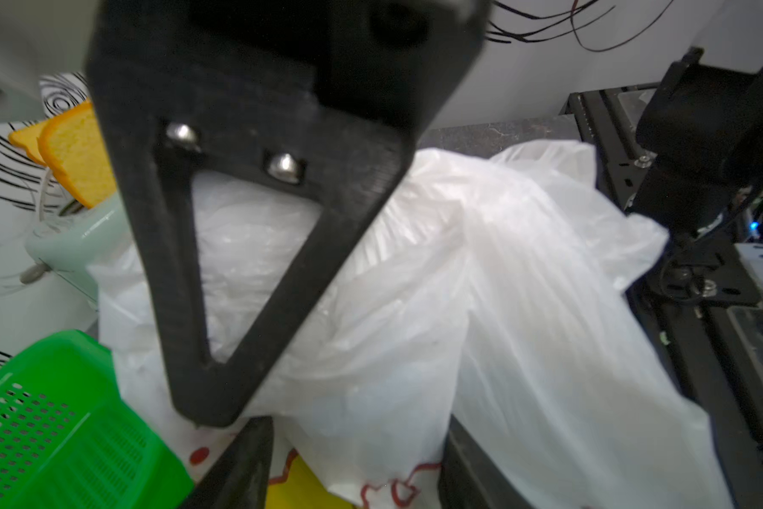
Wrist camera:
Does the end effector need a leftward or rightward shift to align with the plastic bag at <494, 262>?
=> right
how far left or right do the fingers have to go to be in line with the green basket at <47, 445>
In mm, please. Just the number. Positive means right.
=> -332
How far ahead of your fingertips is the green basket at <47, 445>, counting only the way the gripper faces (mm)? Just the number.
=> 129
